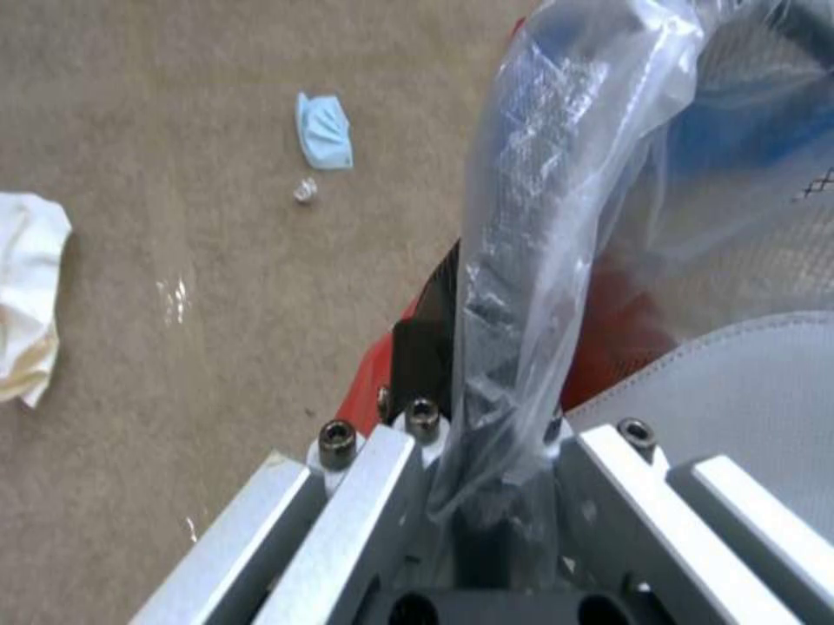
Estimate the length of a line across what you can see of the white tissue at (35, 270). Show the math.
True size ≈ 20.7 cm
Edge pixels: (35, 195), (35, 405)
Size in the image = 405 - 195 = 210 px
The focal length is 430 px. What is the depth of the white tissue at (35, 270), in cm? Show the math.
Depth = focal length * true size / size in the image = 430 * 20.7 / 210 = 42.4 cm
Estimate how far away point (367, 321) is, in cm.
55.8
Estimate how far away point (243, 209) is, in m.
0.589
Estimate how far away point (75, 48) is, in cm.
64.8
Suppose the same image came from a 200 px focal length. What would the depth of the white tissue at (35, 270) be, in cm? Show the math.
Depth = focal length * true size / size in the image = 200 * 20.7 / 210 = 19.7 cm
